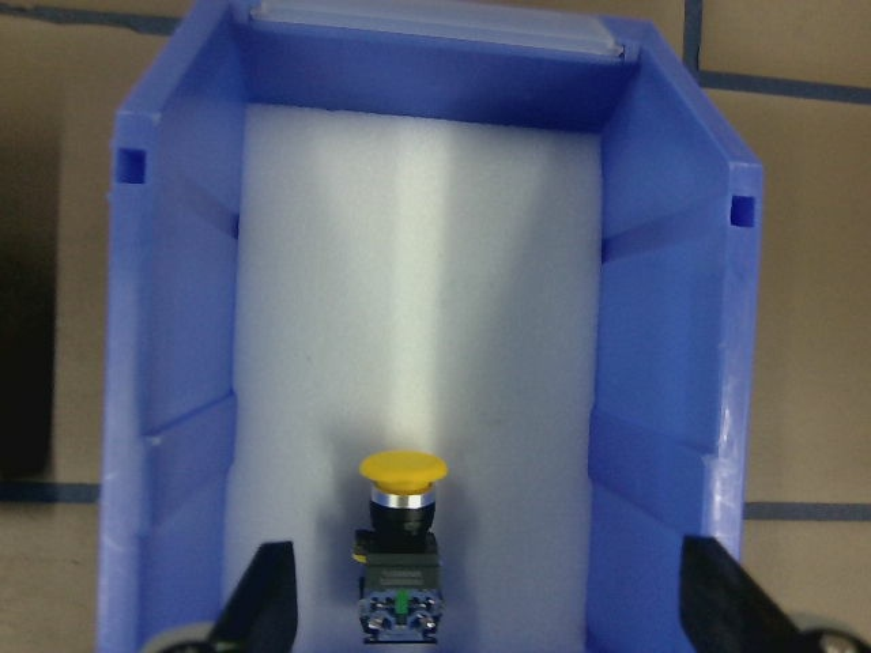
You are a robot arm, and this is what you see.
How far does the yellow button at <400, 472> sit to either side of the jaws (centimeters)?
Estimate: 2.8 cm left.
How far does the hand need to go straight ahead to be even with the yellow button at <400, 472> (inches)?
4.5 in or so.
